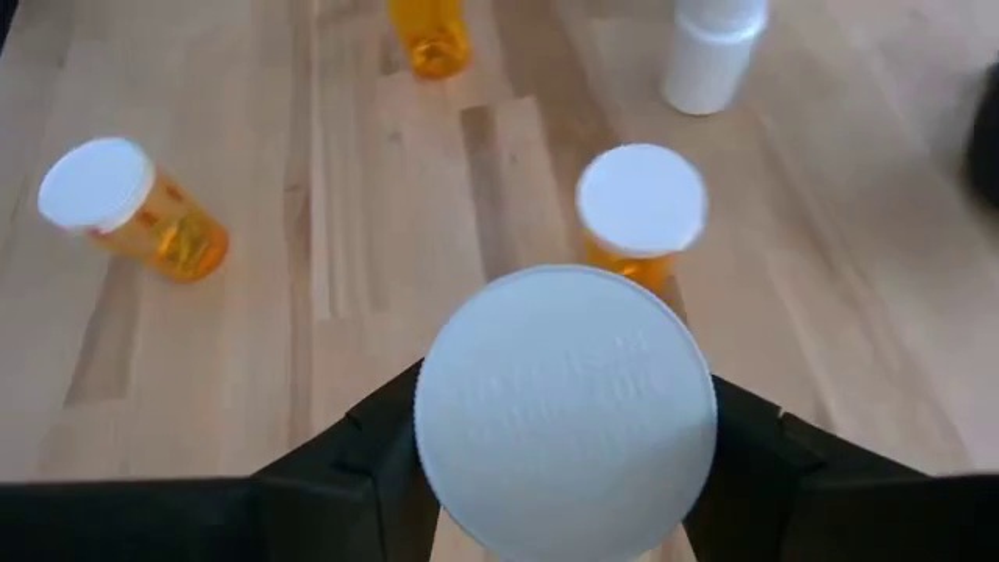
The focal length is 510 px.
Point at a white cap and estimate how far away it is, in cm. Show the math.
Location: (567, 416)
Endpoints: (415, 413), (715, 413)
Apparent size = 715 − 415 = 300 px
True size ≈ 4.4 cm
Depth = focal length × true size / apparent size = 510 × 4.4 / 300 = 7.5 cm
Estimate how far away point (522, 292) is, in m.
0.08
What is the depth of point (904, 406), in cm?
20.3
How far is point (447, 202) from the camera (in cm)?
26.7
